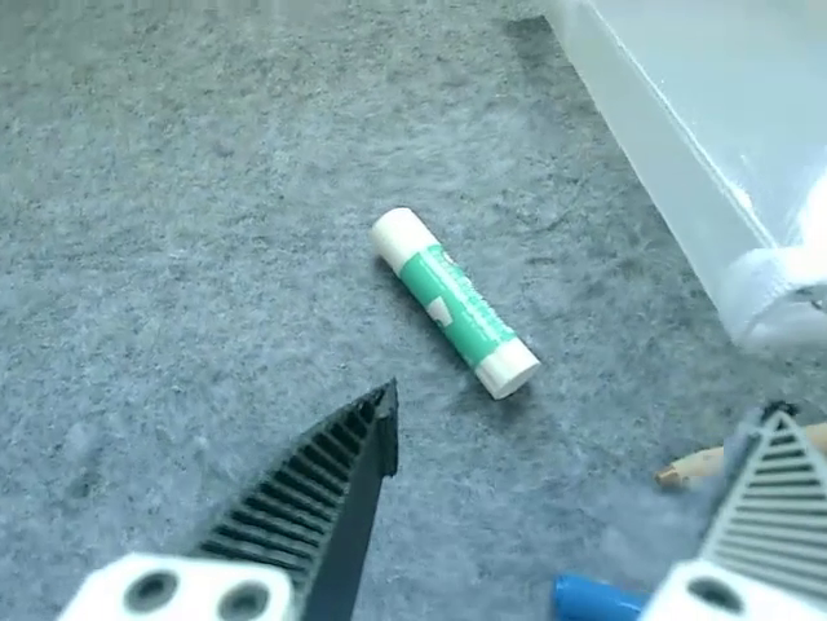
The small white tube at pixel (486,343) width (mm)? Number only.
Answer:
19
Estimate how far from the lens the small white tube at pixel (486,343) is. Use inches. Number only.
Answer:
8
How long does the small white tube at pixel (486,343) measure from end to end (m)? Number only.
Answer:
0.08
